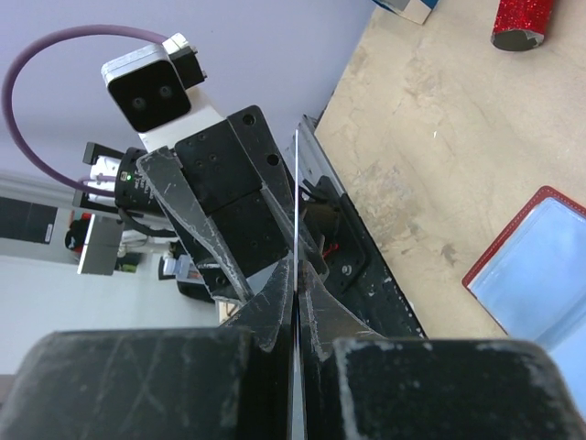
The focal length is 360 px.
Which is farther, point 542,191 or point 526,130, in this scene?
point 526,130

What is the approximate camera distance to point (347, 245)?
47.7cm

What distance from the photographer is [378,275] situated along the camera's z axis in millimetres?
422

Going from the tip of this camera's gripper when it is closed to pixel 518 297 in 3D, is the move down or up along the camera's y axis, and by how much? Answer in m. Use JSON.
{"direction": "down", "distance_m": 0.035}

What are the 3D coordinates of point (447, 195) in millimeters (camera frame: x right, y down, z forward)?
(146, -30, 357)

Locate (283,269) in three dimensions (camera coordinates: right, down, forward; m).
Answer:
(-0.006, 0.016, 0.132)

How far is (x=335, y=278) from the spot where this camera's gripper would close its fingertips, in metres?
0.346

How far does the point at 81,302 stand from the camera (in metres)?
2.551

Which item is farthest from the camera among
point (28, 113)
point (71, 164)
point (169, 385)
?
point (71, 164)

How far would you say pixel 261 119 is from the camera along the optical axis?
0.750 ft

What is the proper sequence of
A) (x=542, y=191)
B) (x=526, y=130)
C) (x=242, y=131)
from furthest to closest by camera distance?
1. (x=526, y=130)
2. (x=542, y=191)
3. (x=242, y=131)

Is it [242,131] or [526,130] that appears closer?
[242,131]

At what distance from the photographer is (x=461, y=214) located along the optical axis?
1.106ft

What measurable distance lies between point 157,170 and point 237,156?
50 mm

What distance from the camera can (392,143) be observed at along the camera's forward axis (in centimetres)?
45.3

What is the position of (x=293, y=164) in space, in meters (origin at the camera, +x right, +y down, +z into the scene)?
(-0.013, -0.121, 0.717)

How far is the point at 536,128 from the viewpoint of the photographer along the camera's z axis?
28.7 centimetres

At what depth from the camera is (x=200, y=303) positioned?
2948mm

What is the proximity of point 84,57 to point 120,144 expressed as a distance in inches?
6.13

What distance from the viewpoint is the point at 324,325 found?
0.264 feet

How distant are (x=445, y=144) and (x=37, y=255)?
10.485 feet

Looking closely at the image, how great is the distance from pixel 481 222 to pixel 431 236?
0.057m

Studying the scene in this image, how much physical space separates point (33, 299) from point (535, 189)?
2981mm

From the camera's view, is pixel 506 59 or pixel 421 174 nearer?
pixel 506 59

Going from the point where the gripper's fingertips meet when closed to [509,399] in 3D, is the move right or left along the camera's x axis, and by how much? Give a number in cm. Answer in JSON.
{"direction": "right", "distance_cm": 1.9}

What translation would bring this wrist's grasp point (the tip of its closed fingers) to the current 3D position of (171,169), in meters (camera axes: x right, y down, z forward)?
(-0.076, -0.052, 0.067)

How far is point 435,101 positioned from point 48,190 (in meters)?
0.680
